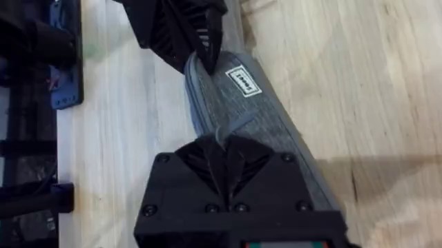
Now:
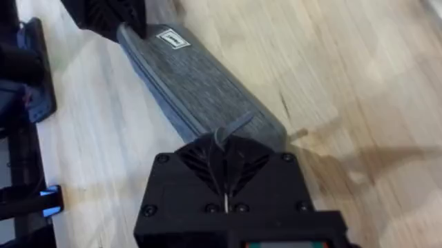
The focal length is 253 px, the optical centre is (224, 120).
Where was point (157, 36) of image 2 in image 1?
[226, 74]
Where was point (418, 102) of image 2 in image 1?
out of view
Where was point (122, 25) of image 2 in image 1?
[192, 57]
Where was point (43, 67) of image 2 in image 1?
[75, 52]
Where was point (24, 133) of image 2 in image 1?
[27, 82]
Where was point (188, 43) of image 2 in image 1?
[260, 89]
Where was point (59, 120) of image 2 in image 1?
[83, 114]
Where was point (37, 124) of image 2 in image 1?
[58, 111]
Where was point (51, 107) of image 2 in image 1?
[77, 99]
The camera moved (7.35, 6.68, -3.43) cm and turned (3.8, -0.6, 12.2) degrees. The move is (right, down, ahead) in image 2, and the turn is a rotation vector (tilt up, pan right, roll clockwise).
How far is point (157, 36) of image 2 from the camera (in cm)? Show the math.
Match in image 1: (226, 74)
Lens distortion: small
Corrected for the turn = (226, 74) rotated by (-3.8, 0.6, -12.2) degrees = (221, 91)
Shift in x = 221 - 157 = 64 px
Pixels from centre = 221 - 224 = -3 px
Depth = (focal length * move right - pixels from centre * move ahead) / shift = (253 * 7.35 - (-3) * (-3.43)) / 64 = (1859.55 - 10.29) / 64 = 1849.26 / 64 = 28.9 cm
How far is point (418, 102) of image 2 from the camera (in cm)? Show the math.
Match in image 1: out of view, so can't triangulate
Estimated depth ~ 22.0 cm
